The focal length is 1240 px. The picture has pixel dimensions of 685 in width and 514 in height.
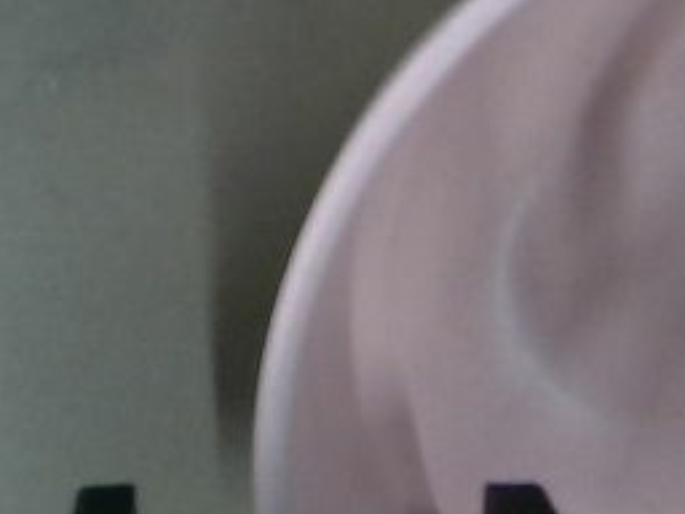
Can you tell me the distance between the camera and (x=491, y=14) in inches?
6.15

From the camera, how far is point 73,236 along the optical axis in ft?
0.559

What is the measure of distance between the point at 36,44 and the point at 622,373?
9.3 centimetres

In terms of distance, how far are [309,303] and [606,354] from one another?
52 millimetres

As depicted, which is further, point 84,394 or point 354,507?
point 84,394

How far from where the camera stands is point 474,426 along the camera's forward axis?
179mm

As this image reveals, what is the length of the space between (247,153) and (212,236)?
13mm

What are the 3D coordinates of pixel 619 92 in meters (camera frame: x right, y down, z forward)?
(0.037, -0.022, 0.169)

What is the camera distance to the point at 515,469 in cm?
18.2

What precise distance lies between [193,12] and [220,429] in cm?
6.1

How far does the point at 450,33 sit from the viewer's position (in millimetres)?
161

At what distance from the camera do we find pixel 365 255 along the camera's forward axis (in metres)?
0.166

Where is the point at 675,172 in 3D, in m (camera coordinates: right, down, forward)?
(0.045, -0.012, 0.173)

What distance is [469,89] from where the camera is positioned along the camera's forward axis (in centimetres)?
16.3

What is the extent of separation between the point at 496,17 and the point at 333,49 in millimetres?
23

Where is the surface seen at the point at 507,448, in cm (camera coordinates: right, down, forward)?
(2.3, 2.6, 18.1)

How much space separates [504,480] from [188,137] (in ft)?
0.213

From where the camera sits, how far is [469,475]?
179mm

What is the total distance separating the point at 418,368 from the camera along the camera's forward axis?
0.569 feet
